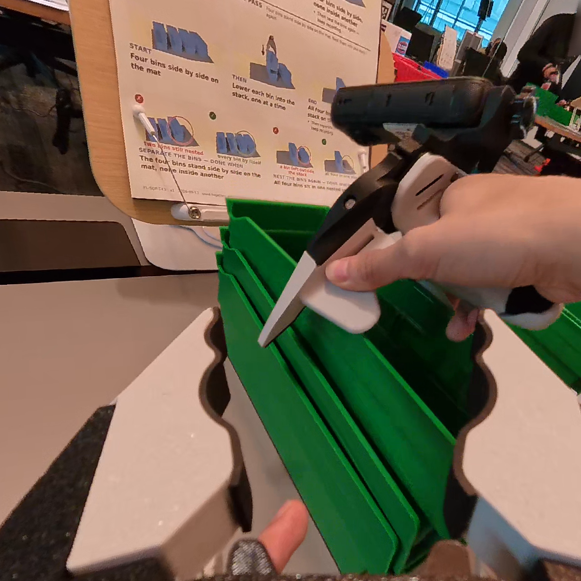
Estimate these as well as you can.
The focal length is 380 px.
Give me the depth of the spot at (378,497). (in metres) 0.19 metres
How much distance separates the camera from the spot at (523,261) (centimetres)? 15 centimetres
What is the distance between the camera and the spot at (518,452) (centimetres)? 7 centimetres
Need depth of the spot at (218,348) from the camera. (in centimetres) 12 centimetres
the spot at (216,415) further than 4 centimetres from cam yes
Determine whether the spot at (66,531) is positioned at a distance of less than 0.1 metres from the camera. yes
